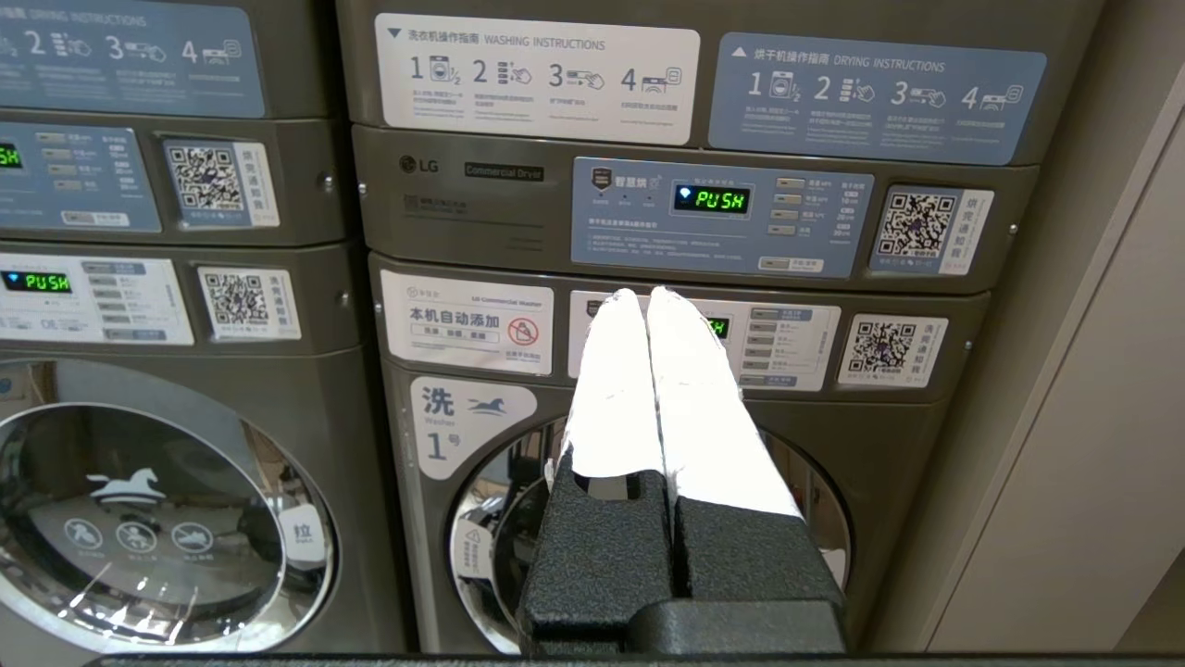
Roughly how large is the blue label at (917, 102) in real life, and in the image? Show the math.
True span: about 28.4 cm
Endpoints: (715, 89), (1029, 110)
Span in pixels = sqrt((1029 - 715)^2 + (110 - 89)^2) = 315 px
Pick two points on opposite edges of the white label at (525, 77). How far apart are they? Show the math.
True span: about 28.2 cm
Endpoints: (379, 68), (695, 88)
Span in pixels = sqrt((695 - 379)^2 + (88 - 68)^2) = 317 px
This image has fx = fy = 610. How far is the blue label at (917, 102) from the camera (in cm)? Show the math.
Distance = focal length * true span / span in pixels = 610 * 28.4 / 315 = 55.0 cm
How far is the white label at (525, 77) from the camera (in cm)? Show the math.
Distance = focal length * true span / span in pixels = 610 * 28.2 / 317 = 54.3 cm
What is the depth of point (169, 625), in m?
0.910
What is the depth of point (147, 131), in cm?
57.9
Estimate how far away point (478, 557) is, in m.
0.809
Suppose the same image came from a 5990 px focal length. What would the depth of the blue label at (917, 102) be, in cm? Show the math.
Distance = focal length * true span / span in pixels = 5990 * 28.4 / 315 = 540.1 cm
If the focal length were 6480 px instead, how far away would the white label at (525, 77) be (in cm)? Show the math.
Distance = focal length * true span / span in pixels = 6480 * 28.2 / 317 = 576.5 cm
